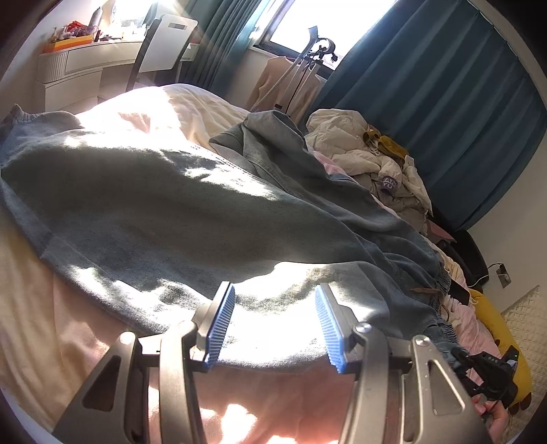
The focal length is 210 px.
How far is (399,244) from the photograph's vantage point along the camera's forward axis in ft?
1.339

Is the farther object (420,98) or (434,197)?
(434,197)

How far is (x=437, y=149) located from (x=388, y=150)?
2.111 ft

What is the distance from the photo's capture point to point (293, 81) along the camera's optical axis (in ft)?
3.307

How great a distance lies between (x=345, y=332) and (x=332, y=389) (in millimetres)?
176

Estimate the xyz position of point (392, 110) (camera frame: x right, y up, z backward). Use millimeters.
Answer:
(813, 833, -1078)

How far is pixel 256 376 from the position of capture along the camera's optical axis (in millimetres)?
165

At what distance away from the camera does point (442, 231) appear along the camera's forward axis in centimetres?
123.8

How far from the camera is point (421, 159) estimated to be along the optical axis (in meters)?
1.196

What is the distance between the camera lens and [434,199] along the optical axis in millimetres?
1321

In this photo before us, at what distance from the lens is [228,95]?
1347 mm

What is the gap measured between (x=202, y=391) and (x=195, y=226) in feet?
0.515

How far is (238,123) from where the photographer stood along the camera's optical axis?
439 millimetres

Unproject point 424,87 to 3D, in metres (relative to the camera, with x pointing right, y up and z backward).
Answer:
(1.015, 0.977, -0.869)

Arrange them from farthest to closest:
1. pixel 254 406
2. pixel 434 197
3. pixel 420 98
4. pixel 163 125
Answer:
1. pixel 434 197
2. pixel 420 98
3. pixel 163 125
4. pixel 254 406

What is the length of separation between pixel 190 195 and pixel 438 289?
0.530m

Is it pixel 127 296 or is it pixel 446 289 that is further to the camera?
pixel 446 289

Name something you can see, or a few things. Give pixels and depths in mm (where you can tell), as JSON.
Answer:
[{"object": "chair", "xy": [164, 47]}, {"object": "white dresser", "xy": [79, 68]}, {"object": "garment steamer stand", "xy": [307, 68], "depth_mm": 931}]
